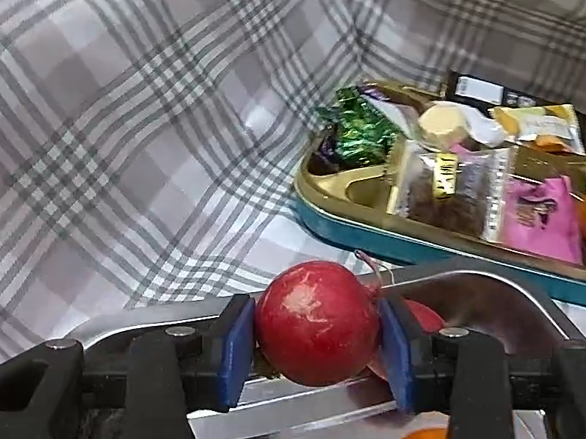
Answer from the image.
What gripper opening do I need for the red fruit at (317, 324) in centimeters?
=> 3.3 centimetres
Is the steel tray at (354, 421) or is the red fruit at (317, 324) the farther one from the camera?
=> the steel tray
